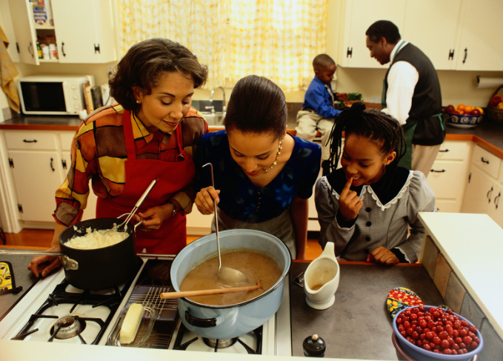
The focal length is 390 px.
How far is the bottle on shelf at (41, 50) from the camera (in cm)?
300.4
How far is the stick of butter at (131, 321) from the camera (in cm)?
85.6
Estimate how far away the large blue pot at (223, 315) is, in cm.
82.4
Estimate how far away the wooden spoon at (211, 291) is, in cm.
87.3
